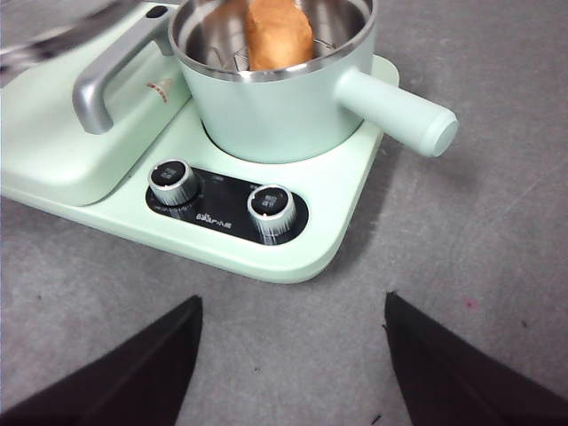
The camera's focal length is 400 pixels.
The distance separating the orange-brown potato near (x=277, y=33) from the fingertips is 0.235 metres.
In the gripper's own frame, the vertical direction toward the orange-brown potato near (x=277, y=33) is up.
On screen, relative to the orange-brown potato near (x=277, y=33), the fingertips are lower.
